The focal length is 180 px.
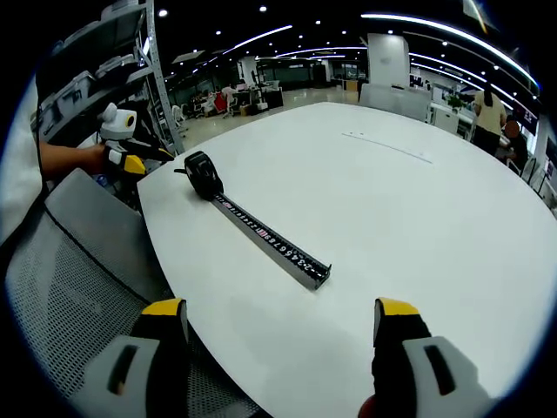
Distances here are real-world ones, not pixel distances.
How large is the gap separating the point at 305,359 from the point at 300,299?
66 mm

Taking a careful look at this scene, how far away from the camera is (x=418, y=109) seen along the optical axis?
2.372 ft

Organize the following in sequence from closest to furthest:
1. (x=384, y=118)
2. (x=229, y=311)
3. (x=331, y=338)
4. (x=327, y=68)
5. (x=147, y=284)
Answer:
(x=331, y=338) → (x=229, y=311) → (x=147, y=284) → (x=384, y=118) → (x=327, y=68)

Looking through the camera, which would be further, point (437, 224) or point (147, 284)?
point (437, 224)

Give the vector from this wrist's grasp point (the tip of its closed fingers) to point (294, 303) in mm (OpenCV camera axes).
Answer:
(9, 30, 51)

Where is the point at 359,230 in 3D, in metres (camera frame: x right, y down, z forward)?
(0.106, 0.021, 0.237)

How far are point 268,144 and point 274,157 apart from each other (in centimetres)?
9.4

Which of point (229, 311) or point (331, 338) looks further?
point (229, 311)

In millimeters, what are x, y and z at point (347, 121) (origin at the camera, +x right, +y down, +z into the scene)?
(259, -370, 627)

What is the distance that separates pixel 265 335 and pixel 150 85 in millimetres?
1734

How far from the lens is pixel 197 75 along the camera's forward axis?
13.703ft

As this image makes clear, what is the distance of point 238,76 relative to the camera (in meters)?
4.721

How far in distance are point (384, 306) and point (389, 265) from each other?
11.9cm

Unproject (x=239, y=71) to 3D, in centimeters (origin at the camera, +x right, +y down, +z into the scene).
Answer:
(-135.8, -462.1, 449.1)

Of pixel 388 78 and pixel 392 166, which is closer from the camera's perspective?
pixel 392 166

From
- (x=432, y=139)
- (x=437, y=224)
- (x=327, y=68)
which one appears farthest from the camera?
(x=327, y=68)

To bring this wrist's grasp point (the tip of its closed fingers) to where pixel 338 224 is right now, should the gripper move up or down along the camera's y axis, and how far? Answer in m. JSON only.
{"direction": "up", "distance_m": 0.049}

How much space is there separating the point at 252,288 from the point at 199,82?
21.599 feet

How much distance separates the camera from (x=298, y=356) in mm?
135

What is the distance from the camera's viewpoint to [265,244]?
0.231m

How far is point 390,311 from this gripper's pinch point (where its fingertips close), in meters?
0.073

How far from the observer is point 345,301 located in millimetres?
169

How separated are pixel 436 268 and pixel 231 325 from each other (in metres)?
0.258

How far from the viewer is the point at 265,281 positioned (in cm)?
20.1

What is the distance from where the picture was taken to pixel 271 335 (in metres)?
0.153

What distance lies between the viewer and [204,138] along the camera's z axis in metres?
2.989

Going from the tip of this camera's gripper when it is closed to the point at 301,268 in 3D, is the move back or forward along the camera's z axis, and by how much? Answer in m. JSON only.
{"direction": "forward", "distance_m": 0.069}
